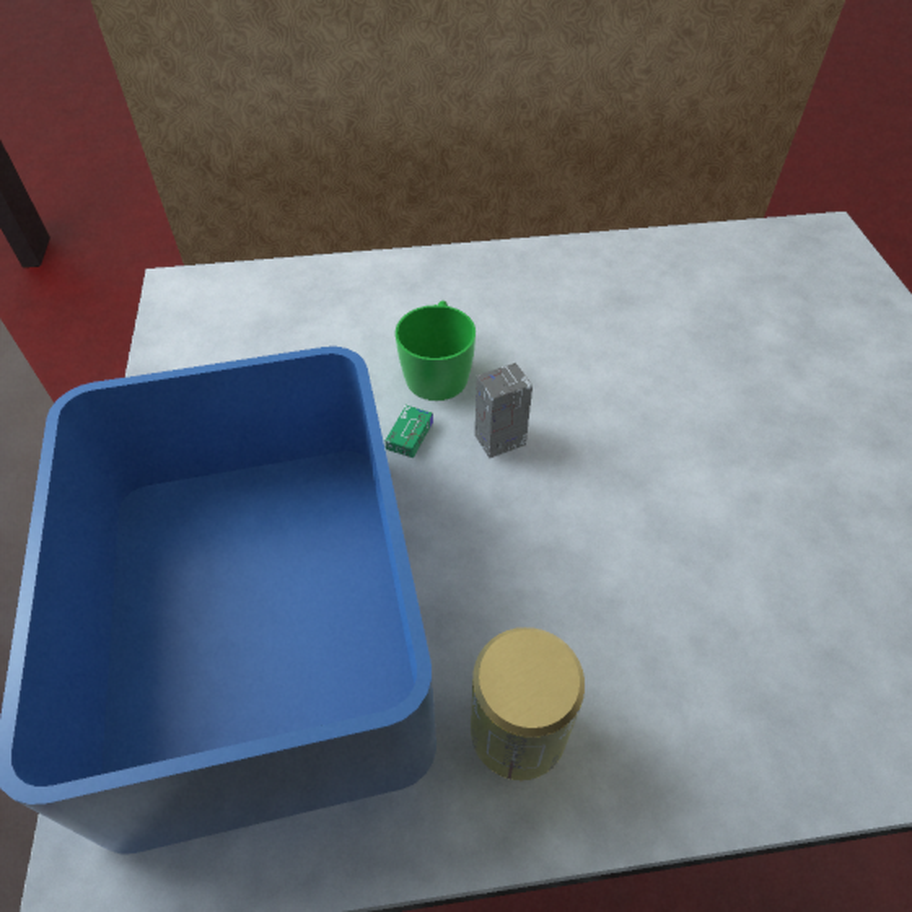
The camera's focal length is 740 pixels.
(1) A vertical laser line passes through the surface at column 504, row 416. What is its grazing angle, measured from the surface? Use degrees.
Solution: 0 degrees
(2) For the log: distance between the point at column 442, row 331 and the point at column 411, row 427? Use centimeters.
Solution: 13 cm
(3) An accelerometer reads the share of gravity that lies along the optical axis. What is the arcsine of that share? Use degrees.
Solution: 52 degrees
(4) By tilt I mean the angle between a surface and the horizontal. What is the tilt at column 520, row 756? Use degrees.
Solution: 90 degrees
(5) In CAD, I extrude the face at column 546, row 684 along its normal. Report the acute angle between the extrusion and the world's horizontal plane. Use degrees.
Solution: 90 degrees
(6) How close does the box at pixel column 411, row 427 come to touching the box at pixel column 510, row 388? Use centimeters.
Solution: 5 cm
